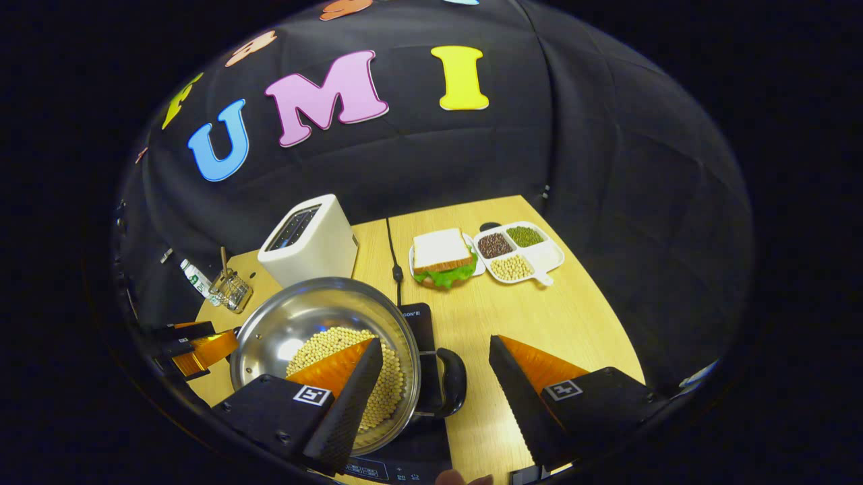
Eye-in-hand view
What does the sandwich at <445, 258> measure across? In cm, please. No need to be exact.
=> 11
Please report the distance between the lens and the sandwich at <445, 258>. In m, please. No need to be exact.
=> 0.36
